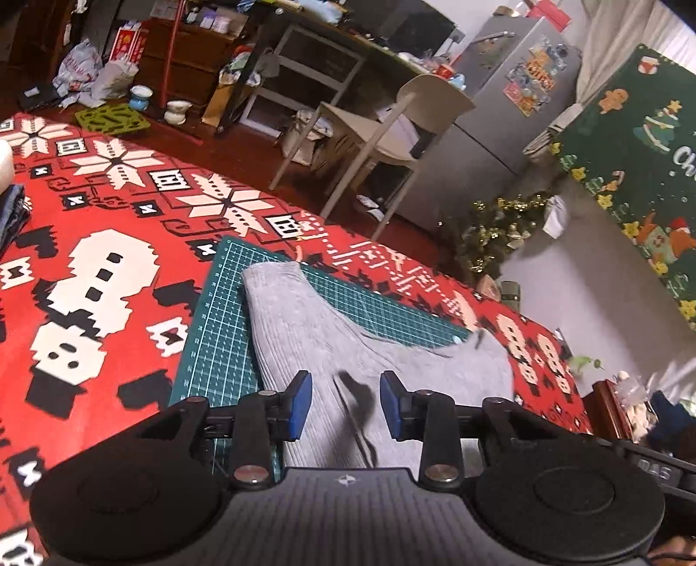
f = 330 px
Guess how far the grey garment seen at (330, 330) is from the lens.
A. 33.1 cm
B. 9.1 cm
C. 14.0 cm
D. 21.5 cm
D.
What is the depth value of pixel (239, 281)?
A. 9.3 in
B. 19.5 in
A.
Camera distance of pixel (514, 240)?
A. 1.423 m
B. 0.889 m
A.
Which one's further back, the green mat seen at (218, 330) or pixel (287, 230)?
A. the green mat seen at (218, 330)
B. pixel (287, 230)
B.
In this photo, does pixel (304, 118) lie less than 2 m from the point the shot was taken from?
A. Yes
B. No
A.
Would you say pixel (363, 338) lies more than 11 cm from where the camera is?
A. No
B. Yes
B.
